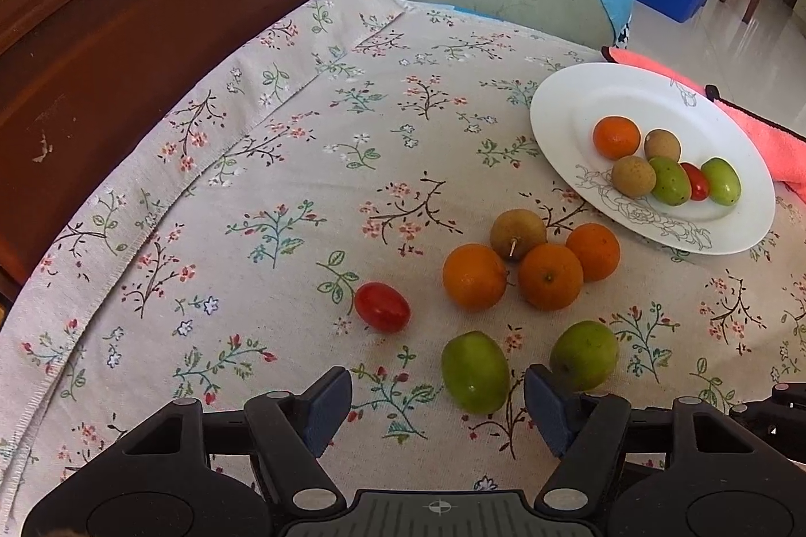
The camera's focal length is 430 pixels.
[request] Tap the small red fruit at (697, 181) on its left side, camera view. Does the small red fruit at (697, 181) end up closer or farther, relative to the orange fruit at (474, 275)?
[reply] farther
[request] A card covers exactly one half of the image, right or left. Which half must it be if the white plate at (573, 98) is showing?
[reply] left
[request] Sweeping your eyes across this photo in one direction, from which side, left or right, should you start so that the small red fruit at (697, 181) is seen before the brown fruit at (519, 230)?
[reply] right
